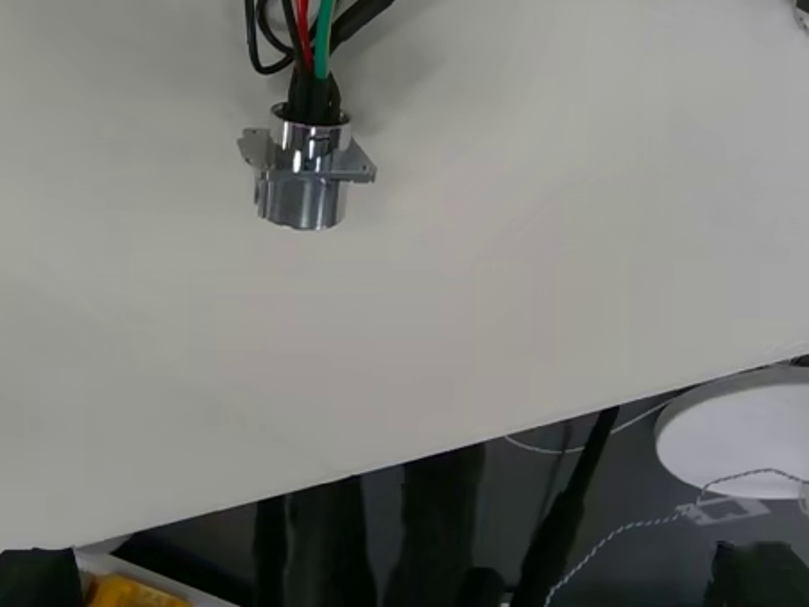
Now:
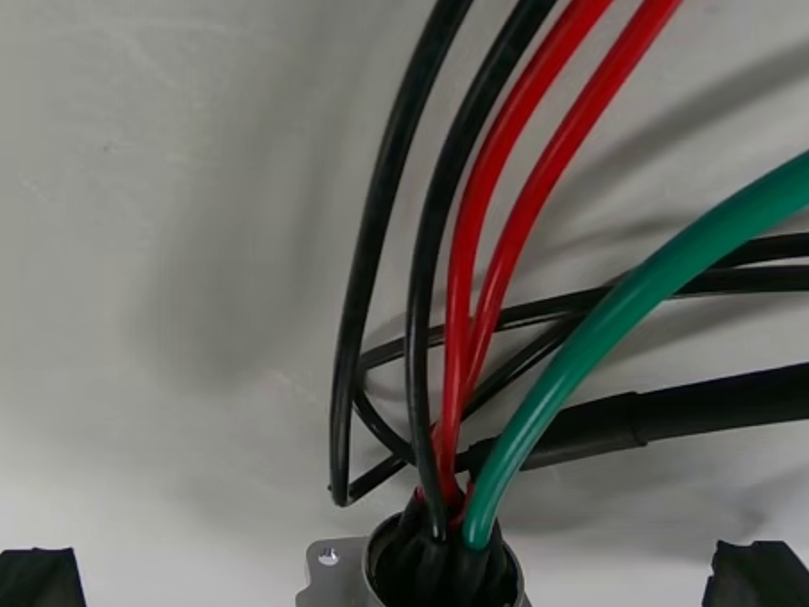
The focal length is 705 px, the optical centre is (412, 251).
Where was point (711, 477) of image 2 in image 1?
[448, 81]
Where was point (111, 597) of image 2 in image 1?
[126, 272]
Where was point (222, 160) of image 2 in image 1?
out of view
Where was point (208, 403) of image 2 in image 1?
[192, 67]
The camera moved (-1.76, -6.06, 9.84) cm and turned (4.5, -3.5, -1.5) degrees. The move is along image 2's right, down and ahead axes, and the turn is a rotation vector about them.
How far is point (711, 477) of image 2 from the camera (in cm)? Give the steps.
In image 1: (448, 81)
Lens distortion: small
Without the rotation = (448, 81) rotated by (-4.5, 3.5, 1.5) degrees = (494, 139)
Shift in y = 139 - 477 = -338 px
Pixels from centre = 139 - 251 = -112 px
Depth = (focal length * move down - pixels from centre * move ahead) / shift = (705 * (-6.06) - (-112) * 9.84) / (-338) = (-4272.3 - (-1102.08)) / (-338) = -3170.22 / (-338) = 9.4 cm
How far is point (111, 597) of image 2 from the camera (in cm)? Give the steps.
In image 1: (126, 272)
Lens distortion: small
Without the rotation = (126, 272) rotated by (-4.5, 3.5, 1.5) degrees = (173, 320)
Shift in y = 320 - 597 = -277 px
Pixels from centre = 320 - 251 = 69 px
Depth = (focal length * move down - pixels from centre * move ahead) / shift = (705 * (-6.06) - 69 * 9.84) / (-277) = (-4272.3 - 678.96) / (-277) = -4951.26 / (-277) = 17.9 cm
